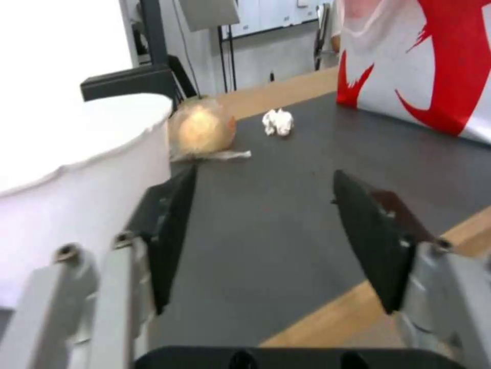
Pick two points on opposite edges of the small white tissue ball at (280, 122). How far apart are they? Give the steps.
Real size ≈ 5.4 cm
Opposite edges: (263, 124), (293, 121)
Size in the image = √((293 - 263)² + (124 - 121)²) = 30 px
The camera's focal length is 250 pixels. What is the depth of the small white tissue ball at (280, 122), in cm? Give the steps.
Distance = focal length · real size / size in the image = 250 · 5.4 / 30 = 45.0 cm
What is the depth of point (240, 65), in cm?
289.1
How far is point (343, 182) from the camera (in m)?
0.128
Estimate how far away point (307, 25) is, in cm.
305.9
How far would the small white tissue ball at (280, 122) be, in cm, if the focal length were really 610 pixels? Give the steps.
Distance = focal length · real size / size in the image = 610 · 5.4 / 30 = 109.8 cm
